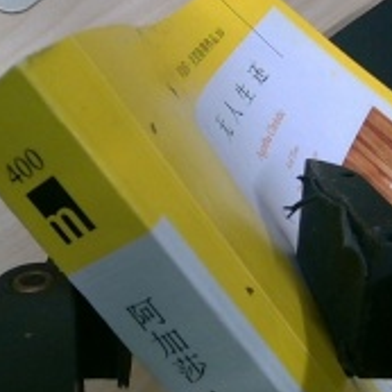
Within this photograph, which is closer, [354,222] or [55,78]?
[55,78]

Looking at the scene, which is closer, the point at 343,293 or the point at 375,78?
the point at 343,293

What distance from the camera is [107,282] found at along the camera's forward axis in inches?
2.70

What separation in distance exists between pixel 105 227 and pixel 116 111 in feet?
0.054

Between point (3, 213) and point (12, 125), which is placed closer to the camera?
point (12, 125)

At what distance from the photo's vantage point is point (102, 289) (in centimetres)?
6.9

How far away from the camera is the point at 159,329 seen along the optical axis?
0.230 ft

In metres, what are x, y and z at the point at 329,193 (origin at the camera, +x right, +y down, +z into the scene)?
(0.025, -0.001, 0.094)

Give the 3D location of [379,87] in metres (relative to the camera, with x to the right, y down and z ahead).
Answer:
(0.070, -0.042, 0.188)

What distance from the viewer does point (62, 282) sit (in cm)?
7.3

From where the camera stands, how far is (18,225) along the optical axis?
17.8 centimetres

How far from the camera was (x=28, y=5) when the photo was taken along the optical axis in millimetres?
206

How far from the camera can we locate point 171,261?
2.55 inches

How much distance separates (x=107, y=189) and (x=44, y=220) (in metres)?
0.011

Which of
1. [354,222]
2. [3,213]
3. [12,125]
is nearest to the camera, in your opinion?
[12,125]

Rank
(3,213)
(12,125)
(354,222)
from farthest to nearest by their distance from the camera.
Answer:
(3,213)
(354,222)
(12,125)

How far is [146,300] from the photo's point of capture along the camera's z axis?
0.068 meters

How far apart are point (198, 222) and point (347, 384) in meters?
0.042

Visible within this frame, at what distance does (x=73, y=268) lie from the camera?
0.069 metres

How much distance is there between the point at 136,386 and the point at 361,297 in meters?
0.115

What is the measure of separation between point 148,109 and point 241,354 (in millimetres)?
40

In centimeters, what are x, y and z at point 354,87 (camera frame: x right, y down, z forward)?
(5.9, -4.1, 18.4)
